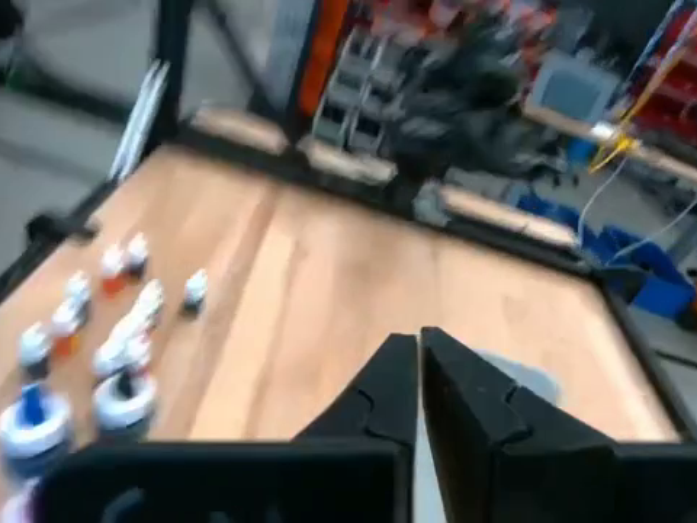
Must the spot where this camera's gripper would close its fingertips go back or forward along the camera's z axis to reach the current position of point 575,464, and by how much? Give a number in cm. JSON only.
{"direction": "back", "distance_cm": 6.8}

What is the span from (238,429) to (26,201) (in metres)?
1.668

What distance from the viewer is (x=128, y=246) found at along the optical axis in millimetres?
504

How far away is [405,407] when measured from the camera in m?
0.068

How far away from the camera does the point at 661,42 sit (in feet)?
11.622

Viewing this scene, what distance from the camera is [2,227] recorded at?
1.528 metres

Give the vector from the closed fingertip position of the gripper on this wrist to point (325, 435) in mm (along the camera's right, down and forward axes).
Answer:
(-19, 3, -48)

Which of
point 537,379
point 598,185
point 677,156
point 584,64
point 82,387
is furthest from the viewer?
point 598,185

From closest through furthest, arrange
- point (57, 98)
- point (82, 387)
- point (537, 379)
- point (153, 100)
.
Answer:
1. point (82, 387)
2. point (537, 379)
3. point (153, 100)
4. point (57, 98)

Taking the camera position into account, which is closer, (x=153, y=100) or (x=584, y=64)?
(x=153, y=100)

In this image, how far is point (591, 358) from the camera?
1.995ft

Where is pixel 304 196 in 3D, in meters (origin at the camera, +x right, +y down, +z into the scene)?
(-0.064, -0.094, 0.693)

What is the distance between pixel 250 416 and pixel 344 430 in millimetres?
358

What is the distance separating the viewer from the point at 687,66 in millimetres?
3591

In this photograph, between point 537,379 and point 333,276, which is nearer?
point 537,379

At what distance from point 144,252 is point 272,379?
0.573 feet

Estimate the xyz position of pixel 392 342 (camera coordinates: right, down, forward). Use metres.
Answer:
(0.009, 0.017, 0.097)

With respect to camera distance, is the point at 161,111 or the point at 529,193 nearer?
the point at 161,111

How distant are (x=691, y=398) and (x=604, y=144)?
1.212 metres

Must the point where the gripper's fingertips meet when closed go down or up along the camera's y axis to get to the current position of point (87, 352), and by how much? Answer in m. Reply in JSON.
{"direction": "down", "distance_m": 0.055}

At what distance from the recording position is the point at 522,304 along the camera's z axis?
25.79 inches

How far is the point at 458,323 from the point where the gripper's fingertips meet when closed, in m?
0.486

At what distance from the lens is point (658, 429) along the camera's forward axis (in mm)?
539

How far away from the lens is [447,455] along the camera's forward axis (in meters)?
0.082

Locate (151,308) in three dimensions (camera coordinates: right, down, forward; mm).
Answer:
(-165, 40, 404)

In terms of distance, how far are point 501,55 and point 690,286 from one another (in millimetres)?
2631

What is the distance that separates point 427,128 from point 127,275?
0.336m
